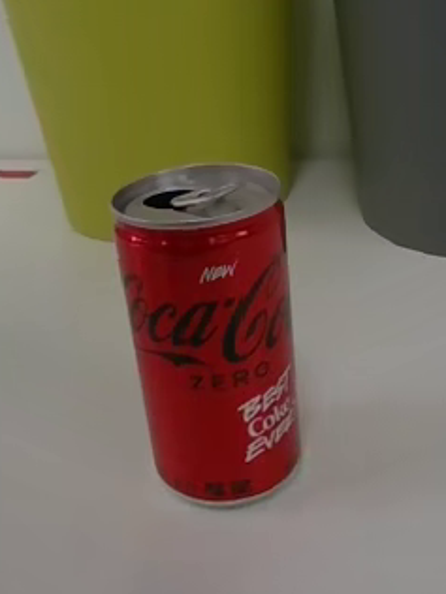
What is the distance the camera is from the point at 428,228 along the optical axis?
0.40 m

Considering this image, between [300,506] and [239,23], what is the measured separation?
0.27 metres

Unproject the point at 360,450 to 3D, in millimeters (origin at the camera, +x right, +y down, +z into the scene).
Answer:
(49, 54, 267)

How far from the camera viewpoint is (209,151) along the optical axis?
17.18 inches

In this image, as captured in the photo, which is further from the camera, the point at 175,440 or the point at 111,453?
the point at 111,453

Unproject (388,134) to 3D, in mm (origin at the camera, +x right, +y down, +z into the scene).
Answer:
(87, -86, 390)

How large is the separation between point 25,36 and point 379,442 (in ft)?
1.00

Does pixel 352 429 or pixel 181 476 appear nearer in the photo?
pixel 181 476

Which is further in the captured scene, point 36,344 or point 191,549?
point 36,344

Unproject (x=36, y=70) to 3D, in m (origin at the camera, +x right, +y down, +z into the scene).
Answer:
(-0.110, -0.135, 0.430)

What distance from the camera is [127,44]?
396 mm

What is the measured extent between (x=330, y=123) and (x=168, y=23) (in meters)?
0.21

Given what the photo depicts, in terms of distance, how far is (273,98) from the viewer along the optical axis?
45.4 centimetres

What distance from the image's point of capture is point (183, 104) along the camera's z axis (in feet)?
1.37

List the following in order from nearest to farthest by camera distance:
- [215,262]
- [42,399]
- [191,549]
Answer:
1. [215,262]
2. [191,549]
3. [42,399]

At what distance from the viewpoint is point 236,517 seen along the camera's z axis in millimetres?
243

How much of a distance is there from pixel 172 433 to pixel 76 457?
0.06 meters

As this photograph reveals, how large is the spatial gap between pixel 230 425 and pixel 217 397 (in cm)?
1.1

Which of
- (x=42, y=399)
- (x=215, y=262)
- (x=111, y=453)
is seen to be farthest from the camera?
(x=42, y=399)

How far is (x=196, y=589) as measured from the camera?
21.9 centimetres

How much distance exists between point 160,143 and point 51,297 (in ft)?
0.36

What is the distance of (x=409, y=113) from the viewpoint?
37.3cm

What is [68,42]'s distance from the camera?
1.325ft
